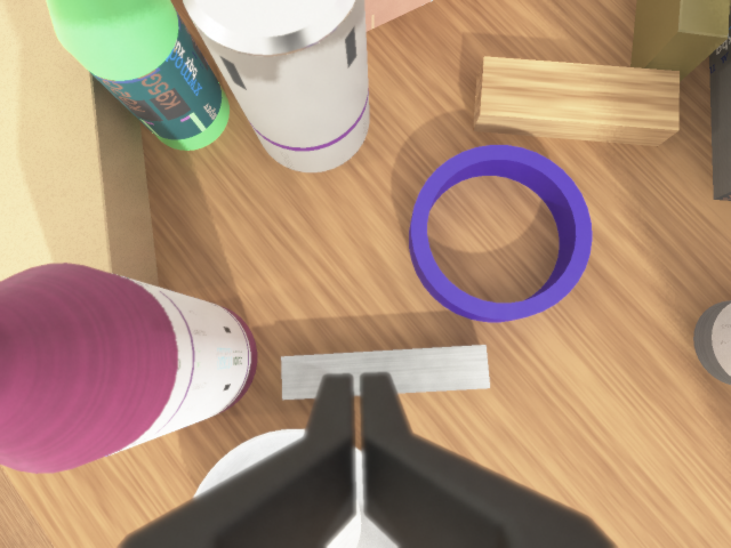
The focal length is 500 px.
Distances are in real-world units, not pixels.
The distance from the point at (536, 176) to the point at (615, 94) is 6 cm.
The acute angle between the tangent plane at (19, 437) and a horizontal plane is 63°.
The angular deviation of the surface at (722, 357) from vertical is 0°.
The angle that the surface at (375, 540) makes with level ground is 49°.
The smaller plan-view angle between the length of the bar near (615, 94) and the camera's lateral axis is 6°.
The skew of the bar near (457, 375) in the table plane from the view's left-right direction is 3°.
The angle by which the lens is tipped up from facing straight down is 9°.
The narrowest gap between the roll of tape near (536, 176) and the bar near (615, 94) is 2 cm.
